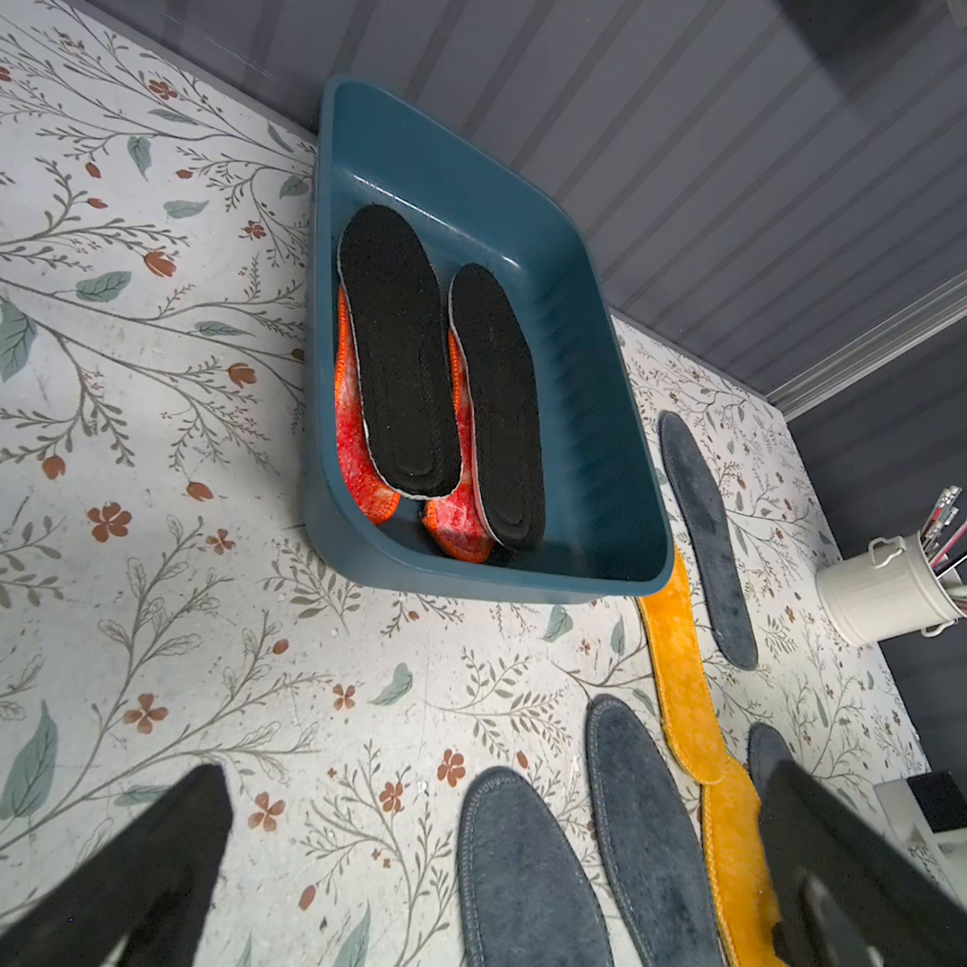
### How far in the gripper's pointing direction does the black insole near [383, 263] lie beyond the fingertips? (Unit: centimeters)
~34.0 centimeters.

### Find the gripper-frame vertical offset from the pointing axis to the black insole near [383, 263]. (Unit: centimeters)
Up 4.5 centimeters.

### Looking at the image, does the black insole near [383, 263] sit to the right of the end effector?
No.

